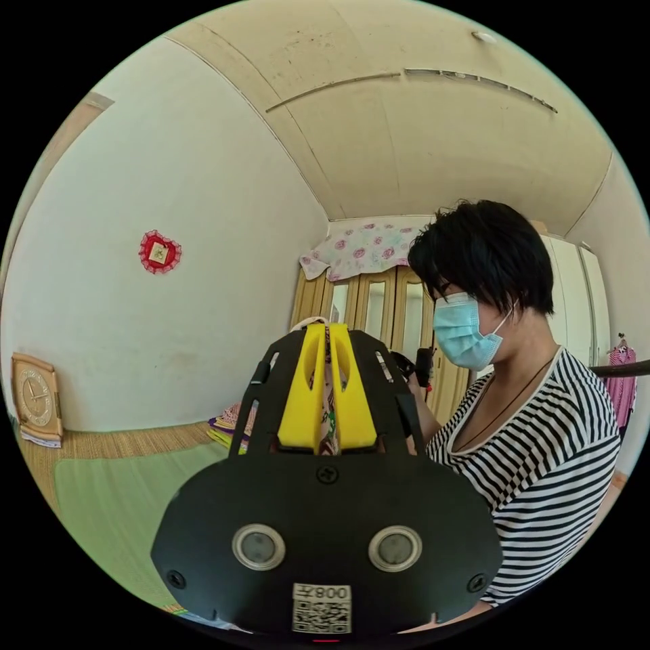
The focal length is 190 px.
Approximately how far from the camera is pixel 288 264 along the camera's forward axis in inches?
75.01

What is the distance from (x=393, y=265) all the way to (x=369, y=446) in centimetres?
172.4

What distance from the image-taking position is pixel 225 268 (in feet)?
4.153

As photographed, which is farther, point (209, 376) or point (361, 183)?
point (361, 183)

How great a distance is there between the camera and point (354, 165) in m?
1.542

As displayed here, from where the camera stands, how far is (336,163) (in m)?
1.549

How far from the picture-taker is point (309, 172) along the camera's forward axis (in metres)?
1.715

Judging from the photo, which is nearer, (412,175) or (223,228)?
(223,228)

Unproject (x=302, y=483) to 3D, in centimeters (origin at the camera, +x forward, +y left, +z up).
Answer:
(4.5, 0.7, -4.4)

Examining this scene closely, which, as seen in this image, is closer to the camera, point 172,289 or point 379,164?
point 172,289

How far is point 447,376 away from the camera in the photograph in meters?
1.452

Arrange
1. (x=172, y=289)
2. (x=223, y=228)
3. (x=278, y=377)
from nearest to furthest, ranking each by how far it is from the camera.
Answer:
1. (x=278, y=377)
2. (x=172, y=289)
3. (x=223, y=228)

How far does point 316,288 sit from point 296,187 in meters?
1.179

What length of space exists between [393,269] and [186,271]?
1682 mm

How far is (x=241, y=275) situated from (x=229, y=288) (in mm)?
155

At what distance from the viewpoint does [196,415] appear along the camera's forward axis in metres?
1.173

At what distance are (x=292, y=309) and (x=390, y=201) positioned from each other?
175.8 cm

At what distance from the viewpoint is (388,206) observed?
79.10 inches

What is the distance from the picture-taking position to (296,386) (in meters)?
0.081

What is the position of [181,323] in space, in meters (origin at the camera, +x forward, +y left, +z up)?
(1.026, 0.960, 0.056)

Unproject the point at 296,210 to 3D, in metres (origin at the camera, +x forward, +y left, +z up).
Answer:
(1.825, 0.343, 1.325)

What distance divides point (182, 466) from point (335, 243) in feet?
7.227

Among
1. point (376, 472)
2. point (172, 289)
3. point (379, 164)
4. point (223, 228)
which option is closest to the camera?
point (376, 472)
